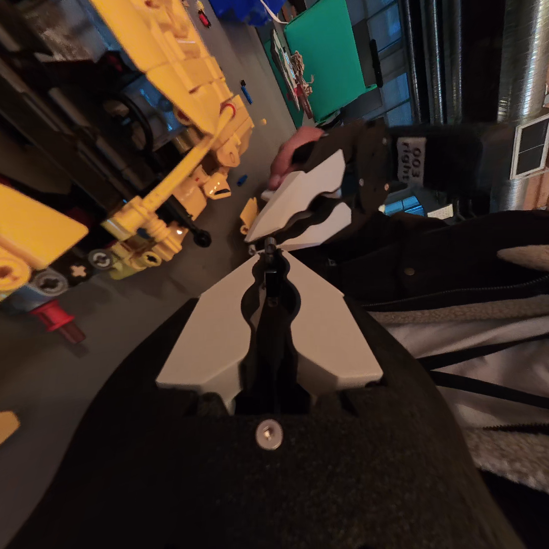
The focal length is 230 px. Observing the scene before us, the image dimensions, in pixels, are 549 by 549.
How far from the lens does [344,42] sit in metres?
0.989

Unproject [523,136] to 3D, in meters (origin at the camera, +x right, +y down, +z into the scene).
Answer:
(2.941, -1.632, 2.719)

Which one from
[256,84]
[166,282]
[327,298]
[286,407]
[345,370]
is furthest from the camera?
[256,84]

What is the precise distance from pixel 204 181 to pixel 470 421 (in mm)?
333

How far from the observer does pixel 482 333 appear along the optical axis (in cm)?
28.2

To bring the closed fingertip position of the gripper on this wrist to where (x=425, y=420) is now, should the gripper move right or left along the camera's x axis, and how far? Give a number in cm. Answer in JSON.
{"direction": "right", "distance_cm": 3.7}

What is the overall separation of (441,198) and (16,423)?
20.601 feet

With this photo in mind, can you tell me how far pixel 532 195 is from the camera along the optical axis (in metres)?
3.411

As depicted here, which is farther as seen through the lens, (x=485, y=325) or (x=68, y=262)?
(x=485, y=325)

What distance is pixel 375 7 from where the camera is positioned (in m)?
4.522

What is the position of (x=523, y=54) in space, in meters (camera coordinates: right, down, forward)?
(2.577, -2.270, 2.379)

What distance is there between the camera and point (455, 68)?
379.3 cm

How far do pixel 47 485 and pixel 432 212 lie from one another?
4239mm

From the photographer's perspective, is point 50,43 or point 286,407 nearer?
point 50,43

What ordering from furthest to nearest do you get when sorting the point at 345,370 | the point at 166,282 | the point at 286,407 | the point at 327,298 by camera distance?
the point at 286,407 → the point at 166,282 → the point at 327,298 → the point at 345,370

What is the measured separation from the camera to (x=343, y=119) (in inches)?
190.81

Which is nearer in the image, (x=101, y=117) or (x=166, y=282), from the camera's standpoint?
(x=101, y=117)

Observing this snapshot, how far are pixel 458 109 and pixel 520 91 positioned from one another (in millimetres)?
1753

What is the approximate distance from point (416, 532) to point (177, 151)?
0.514ft

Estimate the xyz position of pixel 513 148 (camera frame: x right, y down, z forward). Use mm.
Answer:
(3068, -1612, 2955)

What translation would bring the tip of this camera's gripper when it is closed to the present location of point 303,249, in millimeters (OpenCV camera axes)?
(40, -20, 164)

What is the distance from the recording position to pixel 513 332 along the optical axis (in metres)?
0.270

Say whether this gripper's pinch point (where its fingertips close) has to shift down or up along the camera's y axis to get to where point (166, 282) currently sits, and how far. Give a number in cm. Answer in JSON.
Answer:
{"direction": "down", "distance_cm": 1.9}

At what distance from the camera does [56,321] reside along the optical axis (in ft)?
0.233

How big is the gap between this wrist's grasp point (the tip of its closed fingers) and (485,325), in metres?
0.312

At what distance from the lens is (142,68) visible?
0.064 metres

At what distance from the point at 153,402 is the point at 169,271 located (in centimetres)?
8.9
